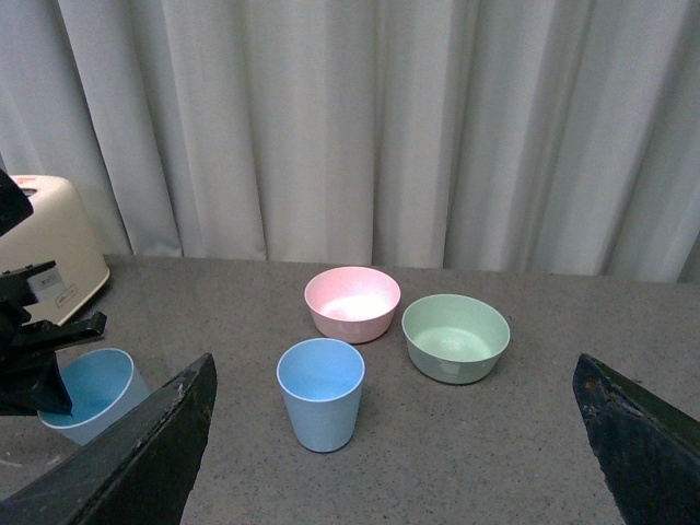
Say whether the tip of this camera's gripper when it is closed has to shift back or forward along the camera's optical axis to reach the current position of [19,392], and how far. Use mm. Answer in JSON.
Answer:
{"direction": "forward", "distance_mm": 204}

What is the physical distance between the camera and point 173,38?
1.718 ft

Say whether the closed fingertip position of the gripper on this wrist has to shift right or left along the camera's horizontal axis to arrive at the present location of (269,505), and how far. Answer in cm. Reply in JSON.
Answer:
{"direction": "left", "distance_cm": 7.5}

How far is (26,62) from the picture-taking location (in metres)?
0.55

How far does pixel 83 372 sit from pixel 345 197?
0.39 metres

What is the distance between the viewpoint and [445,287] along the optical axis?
0.64 meters

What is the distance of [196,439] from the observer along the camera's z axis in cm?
8.8

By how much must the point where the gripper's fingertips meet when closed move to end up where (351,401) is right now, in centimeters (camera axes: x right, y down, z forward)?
(-0.7, 9.0, 26.5)

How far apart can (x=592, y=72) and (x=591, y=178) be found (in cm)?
14.1

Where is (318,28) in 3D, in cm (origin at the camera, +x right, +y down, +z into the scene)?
(-3.8, -28.7, 51.9)

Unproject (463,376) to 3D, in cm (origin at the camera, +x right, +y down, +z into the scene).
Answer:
(11.8, 11.4, 45.6)

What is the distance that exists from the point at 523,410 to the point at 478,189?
0.34m

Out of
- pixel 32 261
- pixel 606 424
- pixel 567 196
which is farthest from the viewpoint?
pixel 567 196

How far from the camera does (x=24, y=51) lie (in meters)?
0.54

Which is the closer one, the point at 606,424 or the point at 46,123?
the point at 606,424

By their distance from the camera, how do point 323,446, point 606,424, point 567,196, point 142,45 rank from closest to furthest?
point 606,424 → point 323,446 → point 142,45 → point 567,196

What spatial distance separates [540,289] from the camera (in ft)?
2.09

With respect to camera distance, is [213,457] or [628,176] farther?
[628,176]

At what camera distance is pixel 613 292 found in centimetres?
63.0

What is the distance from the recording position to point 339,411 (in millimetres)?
363

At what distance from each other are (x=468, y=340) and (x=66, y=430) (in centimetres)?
41.3

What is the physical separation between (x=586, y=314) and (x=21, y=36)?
0.81 metres

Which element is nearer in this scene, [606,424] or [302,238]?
[606,424]

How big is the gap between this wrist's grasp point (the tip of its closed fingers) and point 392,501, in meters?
0.31

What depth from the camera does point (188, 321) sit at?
22.48 inches

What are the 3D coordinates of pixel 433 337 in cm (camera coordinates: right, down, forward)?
(10.1, 8.5, 53.3)

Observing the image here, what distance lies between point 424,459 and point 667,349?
34.9cm
